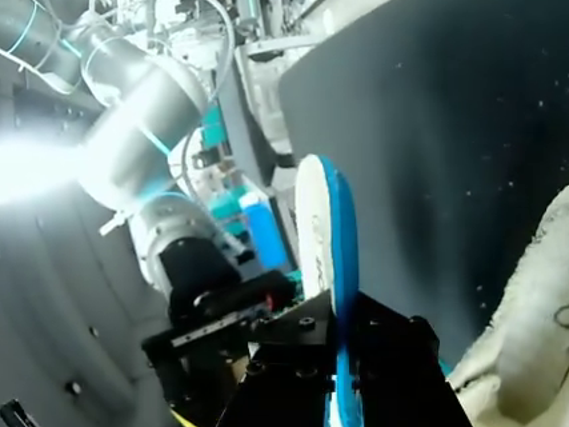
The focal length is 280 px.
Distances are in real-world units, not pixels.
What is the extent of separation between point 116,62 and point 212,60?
4725 mm

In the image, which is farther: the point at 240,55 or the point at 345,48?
the point at 240,55

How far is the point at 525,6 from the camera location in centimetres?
7.6

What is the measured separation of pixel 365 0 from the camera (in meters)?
1.10

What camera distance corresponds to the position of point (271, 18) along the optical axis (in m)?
2.42

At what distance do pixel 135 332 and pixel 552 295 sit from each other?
15.386ft

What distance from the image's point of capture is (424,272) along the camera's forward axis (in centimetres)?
27.1

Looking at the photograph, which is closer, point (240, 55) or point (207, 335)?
point (207, 335)

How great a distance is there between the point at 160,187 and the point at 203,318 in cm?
17.6

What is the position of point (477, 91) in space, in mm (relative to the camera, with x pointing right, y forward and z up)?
(121, 137, 78)

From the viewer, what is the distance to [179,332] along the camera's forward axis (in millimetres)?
188

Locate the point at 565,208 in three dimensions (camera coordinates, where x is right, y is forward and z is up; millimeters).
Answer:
(115, 73, -1)

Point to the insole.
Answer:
(327, 252)

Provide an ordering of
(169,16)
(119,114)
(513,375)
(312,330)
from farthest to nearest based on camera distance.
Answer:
(169,16) → (119,114) → (513,375) → (312,330)

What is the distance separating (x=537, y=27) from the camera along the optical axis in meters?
0.08

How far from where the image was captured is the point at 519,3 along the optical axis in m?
0.08

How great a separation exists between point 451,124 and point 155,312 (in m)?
5.02

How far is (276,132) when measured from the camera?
1193 millimetres
